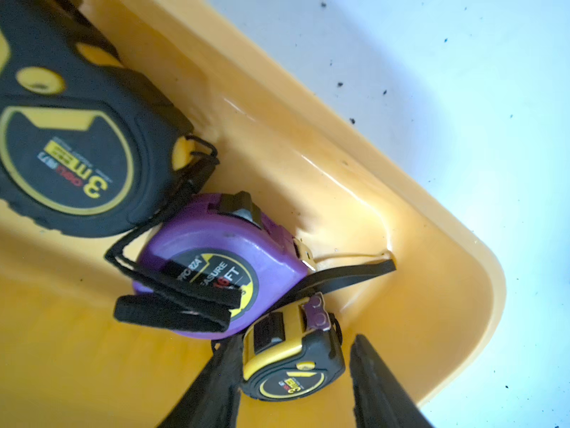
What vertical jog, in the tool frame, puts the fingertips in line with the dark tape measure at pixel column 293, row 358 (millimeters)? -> I'd say 37 millimetres down.
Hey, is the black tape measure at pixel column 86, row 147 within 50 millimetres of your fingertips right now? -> No.
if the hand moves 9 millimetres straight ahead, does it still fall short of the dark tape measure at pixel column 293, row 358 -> Yes.
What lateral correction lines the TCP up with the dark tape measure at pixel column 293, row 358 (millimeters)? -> About 3 millimetres left.
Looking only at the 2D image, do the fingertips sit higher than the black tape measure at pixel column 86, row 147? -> No.
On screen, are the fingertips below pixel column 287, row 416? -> No.
